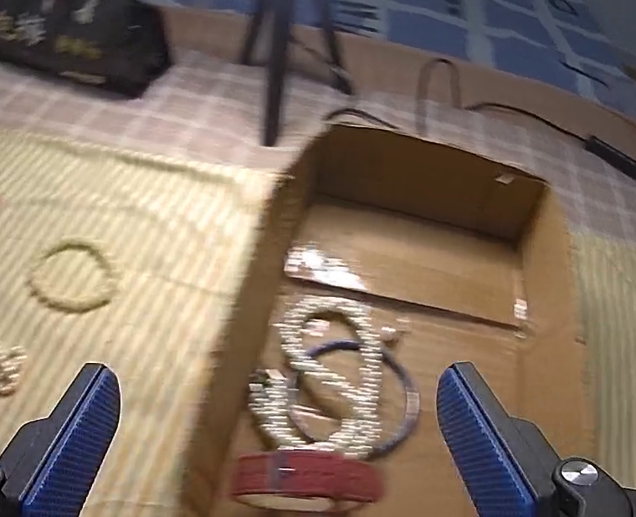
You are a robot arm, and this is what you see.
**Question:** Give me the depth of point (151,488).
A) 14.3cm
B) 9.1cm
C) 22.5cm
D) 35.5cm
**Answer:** C)

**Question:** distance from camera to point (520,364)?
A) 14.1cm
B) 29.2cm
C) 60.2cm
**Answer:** B)

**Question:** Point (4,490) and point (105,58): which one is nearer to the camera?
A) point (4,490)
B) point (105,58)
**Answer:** A)

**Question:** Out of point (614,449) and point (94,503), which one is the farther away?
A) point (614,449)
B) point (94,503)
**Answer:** A)

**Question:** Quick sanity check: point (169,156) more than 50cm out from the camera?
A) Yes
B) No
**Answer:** B)

